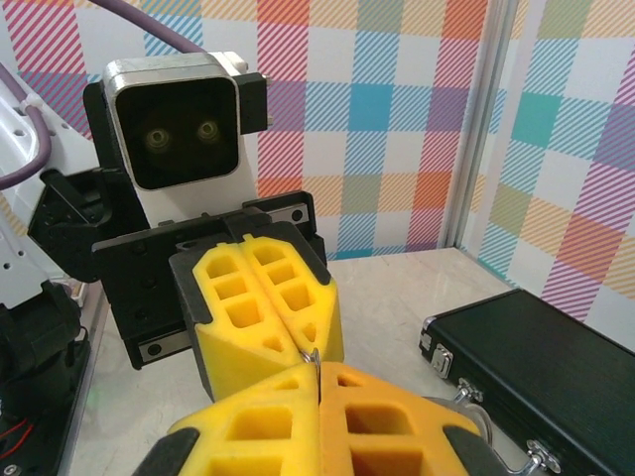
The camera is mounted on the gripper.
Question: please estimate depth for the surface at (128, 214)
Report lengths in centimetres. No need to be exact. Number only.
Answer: 25

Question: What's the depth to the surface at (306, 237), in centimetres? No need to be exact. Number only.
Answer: 20

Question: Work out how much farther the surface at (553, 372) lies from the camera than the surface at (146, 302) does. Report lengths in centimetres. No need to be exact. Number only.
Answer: 28

